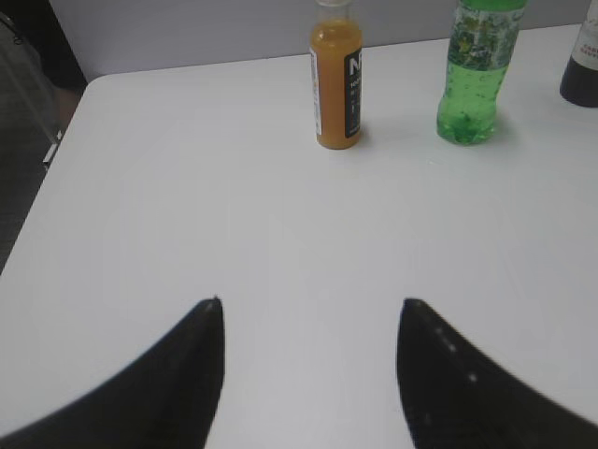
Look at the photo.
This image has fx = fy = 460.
Checking: how far is the juice bottle at (336, 80) from the surface at (307, 66) (m)? Leave out the unit. -> 0.19
How much distance separates the camera from the juice bottle at (336, 80) (m)? Leave out the unit. -> 0.42
Compute the norm of the vector from the surface at (158, 194) to the surface at (204, 395). Answer in m. Leave out the unit. -> 0.37
So how far is the surface at (250, 153) from the surface at (287, 297) (m)? Leave out the unit. -> 0.18
Is the surface at (307, 66) at a shallower depth than the surface at (287, 297)? -> No
Find out if the surface at (504, 282) is farther than 0.5m from the camera -> No
Pick the nearer of the surface at (158, 194) and the surface at (204, 395). -> surface at (204, 395)
What's the z-distance of the surface at (267, 417) from the camera (m)? Leave out the unit. -> 0.30
